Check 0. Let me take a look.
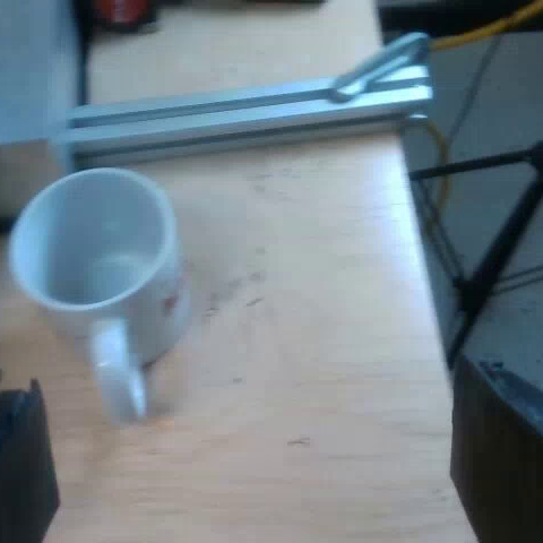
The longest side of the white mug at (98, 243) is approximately 12cm.
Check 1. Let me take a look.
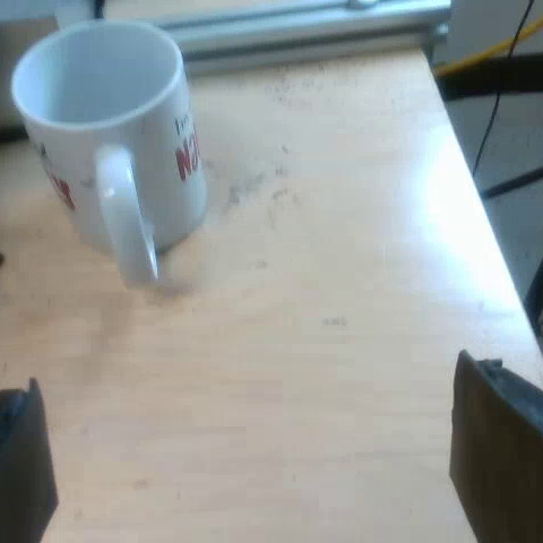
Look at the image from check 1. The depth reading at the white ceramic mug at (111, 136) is 31cm.
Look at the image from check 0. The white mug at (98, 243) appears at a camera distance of 41cm.
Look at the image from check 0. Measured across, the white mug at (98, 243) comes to 7cm.
